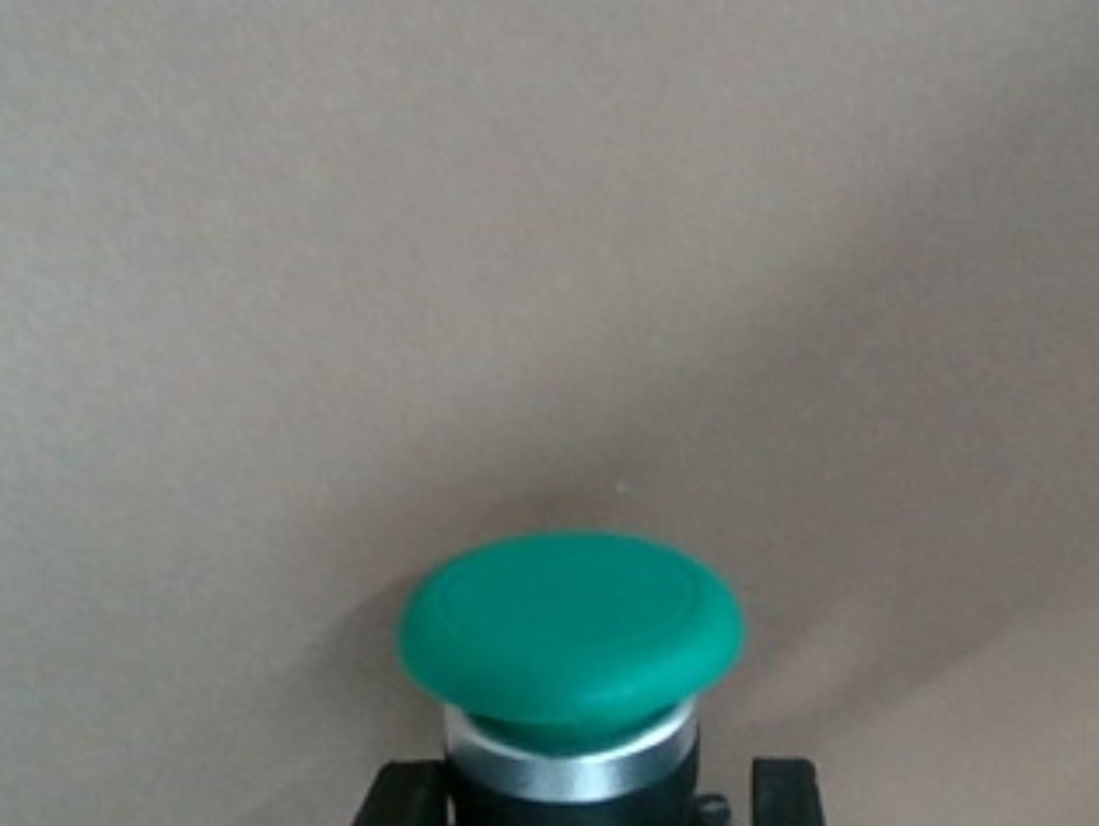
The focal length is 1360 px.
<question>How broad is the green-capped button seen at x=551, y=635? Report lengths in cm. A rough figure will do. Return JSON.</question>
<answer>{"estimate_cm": 4}</answer>
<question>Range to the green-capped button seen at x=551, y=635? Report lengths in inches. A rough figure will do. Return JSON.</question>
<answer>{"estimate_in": 6}</answer>
